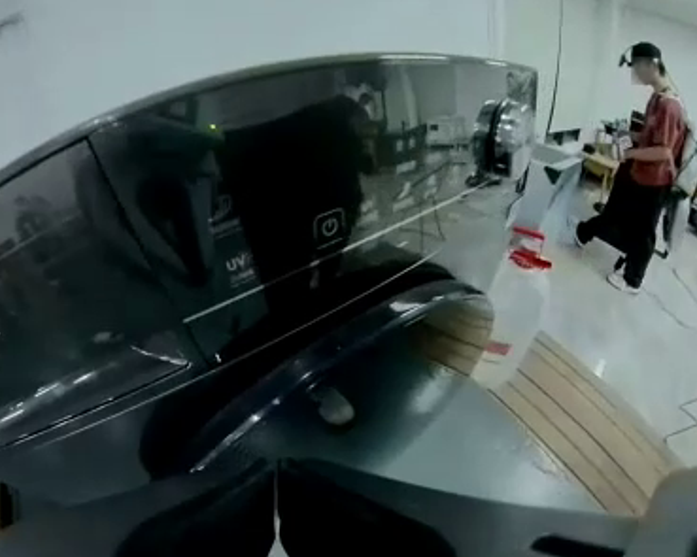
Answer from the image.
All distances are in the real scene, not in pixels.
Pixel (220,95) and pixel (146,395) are 6 in apart.
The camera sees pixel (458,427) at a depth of 31 in.
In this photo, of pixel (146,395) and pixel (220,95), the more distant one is pixel (146,395).
